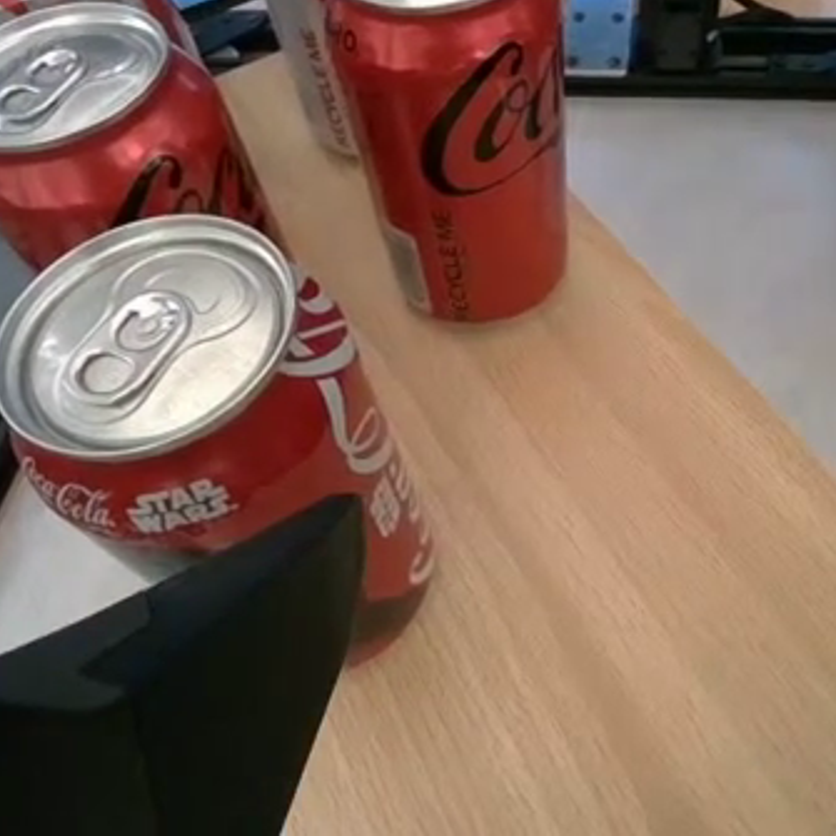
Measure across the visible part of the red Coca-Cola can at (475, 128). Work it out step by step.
True size: about 6.1 cm
Endpoints: (352, 131), (564, 126)
Size in the image = sqrt((564 - 352)^2 + (131 - 126)^2) = 212 px
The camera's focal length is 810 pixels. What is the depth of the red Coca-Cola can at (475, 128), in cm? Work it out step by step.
Depth = focal length * true size / size in the image = 810 * 6.1 / 212 = 23.3 cm
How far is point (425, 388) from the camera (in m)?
0.281
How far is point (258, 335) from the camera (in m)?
0.141
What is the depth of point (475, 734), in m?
0.218
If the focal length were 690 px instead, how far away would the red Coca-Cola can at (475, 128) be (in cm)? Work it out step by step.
Depth = focal length * true size / size in the image = 690 * 6.1 / 212 = 19.9 cm
